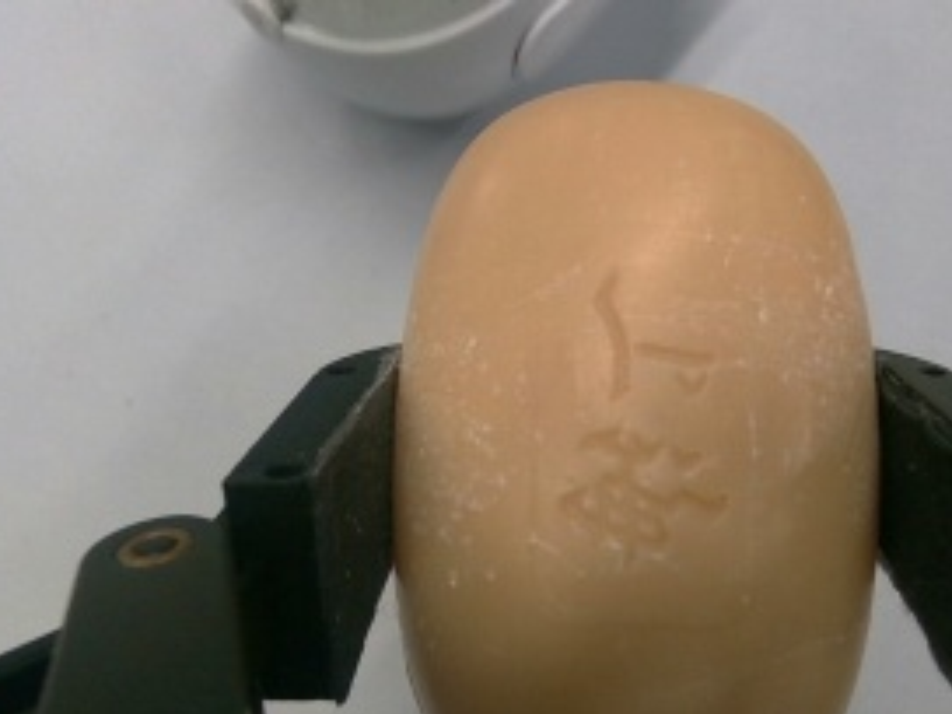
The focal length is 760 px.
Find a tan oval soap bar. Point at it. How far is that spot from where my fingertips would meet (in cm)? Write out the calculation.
Where the fingertips would meet: at (614, 387), depth ≈ 10.8 cm
Tan oval soap bar: at (638, 456), depth ≈ 7.9 cm
Forward = object depth − fingertip depth = 7.9 − 10.8 = -2.9 cm
Right of the fingertips ≈ 0.1 cm
Down from the fingertips ≈ 0.8 cm
Distance = √(forward² + right² + down²) = √((-2.9)² + 0.1² + 0.8²) = 3.0 cm
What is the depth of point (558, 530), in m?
0.08
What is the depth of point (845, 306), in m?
0.09
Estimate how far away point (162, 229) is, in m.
0.19
